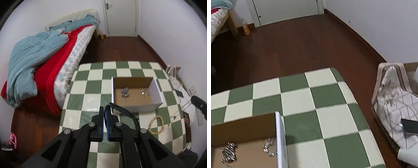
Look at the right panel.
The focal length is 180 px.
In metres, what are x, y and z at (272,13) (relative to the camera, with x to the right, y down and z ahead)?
(-0.485, -0.938, 2.146)

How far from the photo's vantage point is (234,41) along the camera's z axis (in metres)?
1.95

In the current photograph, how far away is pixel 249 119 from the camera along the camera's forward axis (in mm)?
305

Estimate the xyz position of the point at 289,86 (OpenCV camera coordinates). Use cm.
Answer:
(-6.5, 0.5, 47.1)

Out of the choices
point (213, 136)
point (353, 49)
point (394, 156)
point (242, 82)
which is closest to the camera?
point (213, 136)

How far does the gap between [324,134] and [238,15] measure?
85.08 inches

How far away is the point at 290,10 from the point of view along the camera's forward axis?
218.3 cm

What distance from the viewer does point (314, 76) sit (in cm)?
49.4

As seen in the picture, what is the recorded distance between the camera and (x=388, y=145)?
786 millimetres

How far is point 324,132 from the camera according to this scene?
34.8cm

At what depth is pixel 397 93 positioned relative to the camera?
2.501 feet

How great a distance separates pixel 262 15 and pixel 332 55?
4.013 ft

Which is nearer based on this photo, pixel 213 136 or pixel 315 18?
pixel 213 136

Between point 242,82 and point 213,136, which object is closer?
point 213,136

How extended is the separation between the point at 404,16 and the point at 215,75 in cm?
149.9

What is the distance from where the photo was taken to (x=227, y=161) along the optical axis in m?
0.30

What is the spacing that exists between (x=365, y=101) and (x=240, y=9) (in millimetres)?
1839

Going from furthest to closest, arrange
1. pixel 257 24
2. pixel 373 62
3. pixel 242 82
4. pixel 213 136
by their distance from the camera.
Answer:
pixel 257 24, pixel 373 62, pixel 242 82, pixel 213 136

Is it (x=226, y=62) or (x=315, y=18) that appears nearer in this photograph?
(x=226, y=62)

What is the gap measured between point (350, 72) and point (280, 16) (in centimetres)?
141.6

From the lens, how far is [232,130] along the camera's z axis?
31.2 centimetres

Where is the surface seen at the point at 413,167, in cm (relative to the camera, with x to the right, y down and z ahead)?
(42.4, 30.1, 58.9)

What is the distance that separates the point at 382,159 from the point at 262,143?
0.786ft
